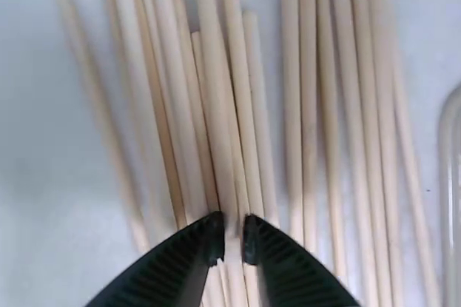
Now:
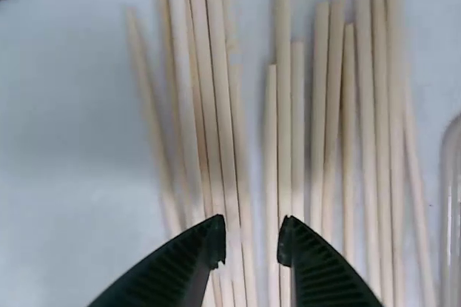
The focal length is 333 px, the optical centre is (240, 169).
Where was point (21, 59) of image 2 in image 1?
out of view
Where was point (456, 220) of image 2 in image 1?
[458, 204]
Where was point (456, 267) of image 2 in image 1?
[460, 256]
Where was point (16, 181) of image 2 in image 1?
out of view
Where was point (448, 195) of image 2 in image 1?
[447, 178]
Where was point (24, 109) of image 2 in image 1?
out of view
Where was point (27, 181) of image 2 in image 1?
out of view
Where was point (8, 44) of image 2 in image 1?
out of view
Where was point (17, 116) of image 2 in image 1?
out of view
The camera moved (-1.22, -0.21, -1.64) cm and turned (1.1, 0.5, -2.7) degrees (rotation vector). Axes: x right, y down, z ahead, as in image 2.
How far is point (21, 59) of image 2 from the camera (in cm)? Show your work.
Match in image 1: out of view, so can't triangulate
Depth ~ 12.2 cm
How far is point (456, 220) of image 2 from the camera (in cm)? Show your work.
Match in image 1: (458, 204)
Lens distortion: small
Without the rotation = (458, 204) rotated by (-1.1, -0.5, 2.7) degrees = (452, 220)
Shift in x = 452 - 456 = -4 px, too small to triangulate
Depth ~ 16.8 cm
